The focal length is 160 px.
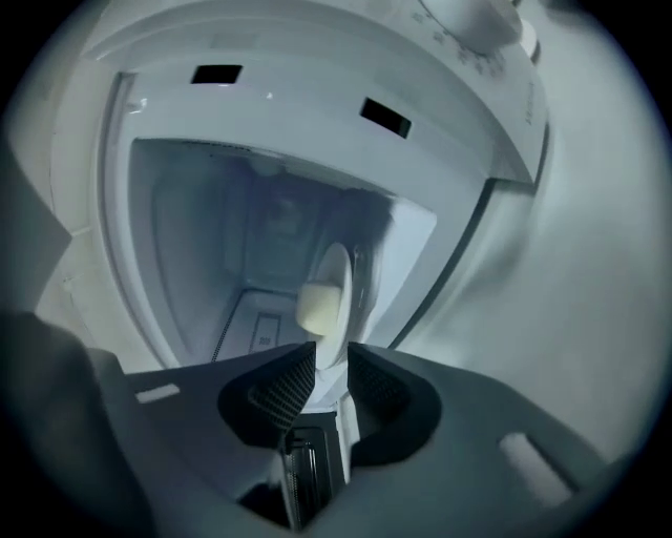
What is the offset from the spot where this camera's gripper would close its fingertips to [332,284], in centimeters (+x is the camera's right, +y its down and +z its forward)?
(0.4, -3.4, 6.1)

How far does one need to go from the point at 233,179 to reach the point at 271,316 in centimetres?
29.8

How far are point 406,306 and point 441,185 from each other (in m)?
0.09

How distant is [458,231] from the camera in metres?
0.09

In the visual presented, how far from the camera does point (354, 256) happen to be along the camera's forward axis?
0.16 meters

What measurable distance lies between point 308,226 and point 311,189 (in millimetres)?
81

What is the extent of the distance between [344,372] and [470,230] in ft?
0.61

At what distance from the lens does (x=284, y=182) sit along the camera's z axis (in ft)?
0.98

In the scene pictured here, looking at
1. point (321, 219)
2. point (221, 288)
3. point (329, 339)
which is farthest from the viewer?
point (321, 219)

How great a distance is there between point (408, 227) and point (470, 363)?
0.346 ft

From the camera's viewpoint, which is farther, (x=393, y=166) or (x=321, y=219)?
(x=321, y=219)

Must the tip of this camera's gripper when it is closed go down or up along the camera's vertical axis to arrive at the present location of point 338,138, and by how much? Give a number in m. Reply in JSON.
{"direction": "up", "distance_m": 0.110}

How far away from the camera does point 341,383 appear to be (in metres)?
0.17

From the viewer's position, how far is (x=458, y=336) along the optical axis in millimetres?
92

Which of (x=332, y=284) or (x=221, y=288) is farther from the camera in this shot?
(x=221, y=288)

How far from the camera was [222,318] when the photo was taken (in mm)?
272

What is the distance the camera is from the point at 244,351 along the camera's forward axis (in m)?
0.26

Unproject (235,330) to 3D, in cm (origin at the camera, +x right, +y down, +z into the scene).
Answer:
(-20.9, 13.5, 29.0)

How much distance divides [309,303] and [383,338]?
8.3cm

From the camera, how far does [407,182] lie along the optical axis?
2.81 inches

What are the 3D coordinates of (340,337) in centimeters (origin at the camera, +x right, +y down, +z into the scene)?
(0.5, 6.3, 13.4)

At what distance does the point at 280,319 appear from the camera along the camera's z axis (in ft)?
1.17

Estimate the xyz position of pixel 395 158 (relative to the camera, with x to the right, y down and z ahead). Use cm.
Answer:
(2.9, -5.2, 6.5)

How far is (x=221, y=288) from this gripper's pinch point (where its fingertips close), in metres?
0.27

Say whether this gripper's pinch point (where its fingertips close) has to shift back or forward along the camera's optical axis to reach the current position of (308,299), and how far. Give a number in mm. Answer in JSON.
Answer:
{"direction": "forward", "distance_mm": 61}

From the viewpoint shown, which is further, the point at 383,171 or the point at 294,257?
the point at 294,257

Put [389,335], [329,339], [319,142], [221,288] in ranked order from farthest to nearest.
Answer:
[221,288] > [329,339] > [389,335] > [319,142]
